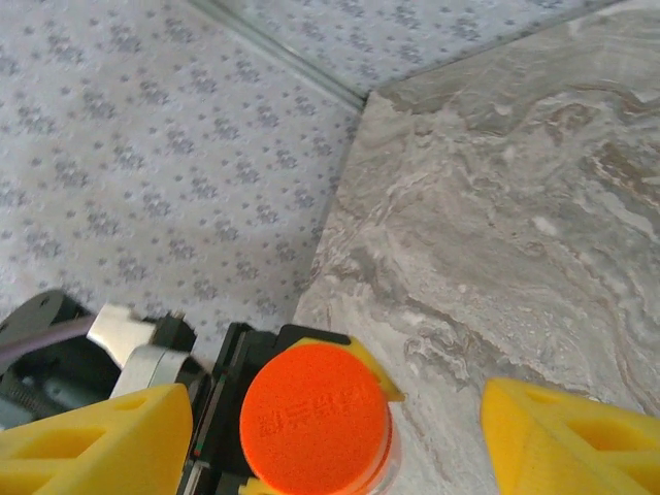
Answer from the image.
How far apart sideways are the gripper tips and the orange cap seen at column 315, row 413, and in what direction? Answer: Left: 6 millimeters.
How much farther forward along the gripper's pointing direction is the orange cap seen at column 315, row 413 than the fingertips? Answer: About 29 millimeters.
